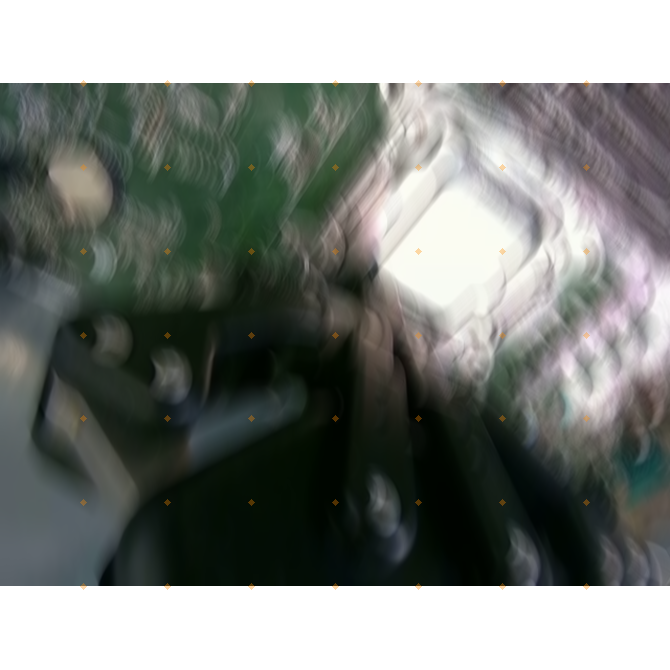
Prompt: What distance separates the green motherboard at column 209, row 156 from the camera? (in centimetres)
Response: 13.4 cm

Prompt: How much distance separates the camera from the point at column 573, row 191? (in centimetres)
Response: 13.9 cm

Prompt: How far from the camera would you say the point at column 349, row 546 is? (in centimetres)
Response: 6.3 cm

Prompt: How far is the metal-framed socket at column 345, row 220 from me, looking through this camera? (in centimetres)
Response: 14.0 cm

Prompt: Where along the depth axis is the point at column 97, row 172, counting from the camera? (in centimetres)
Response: 13.1 cm

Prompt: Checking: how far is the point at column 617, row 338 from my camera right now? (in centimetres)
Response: 17.2 cm

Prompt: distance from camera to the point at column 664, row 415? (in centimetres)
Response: 19.2 cm

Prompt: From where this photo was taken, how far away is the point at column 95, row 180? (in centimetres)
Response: 13.2 cm

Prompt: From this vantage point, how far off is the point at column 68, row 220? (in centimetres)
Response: 13.7 cm

